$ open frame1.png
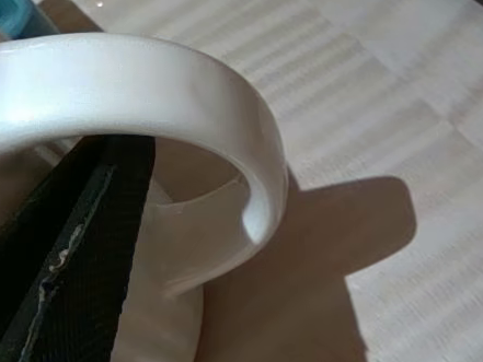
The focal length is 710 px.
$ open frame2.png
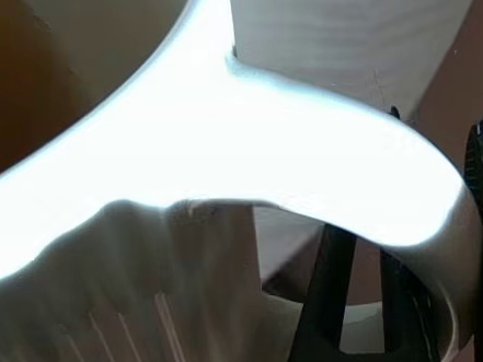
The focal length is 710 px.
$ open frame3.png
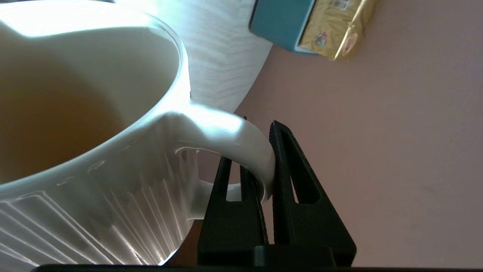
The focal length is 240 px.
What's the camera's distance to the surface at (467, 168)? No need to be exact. 34 cm
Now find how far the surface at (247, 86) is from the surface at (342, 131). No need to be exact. 20 cm
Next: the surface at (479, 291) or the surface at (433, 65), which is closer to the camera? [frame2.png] The surface at (479, 291)
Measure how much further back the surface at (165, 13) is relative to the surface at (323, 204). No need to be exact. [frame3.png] 19 cm
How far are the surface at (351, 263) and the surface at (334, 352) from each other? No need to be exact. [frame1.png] 2 cm
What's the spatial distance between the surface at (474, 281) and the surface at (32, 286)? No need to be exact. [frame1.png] 9 cm
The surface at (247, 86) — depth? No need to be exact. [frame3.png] 48 cm
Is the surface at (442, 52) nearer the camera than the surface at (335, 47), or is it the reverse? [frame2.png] The surface at (335, 47)
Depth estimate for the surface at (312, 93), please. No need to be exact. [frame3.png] 46 cm
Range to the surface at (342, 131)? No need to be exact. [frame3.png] 44 cm
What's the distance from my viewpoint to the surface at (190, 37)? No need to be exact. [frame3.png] 31 cm
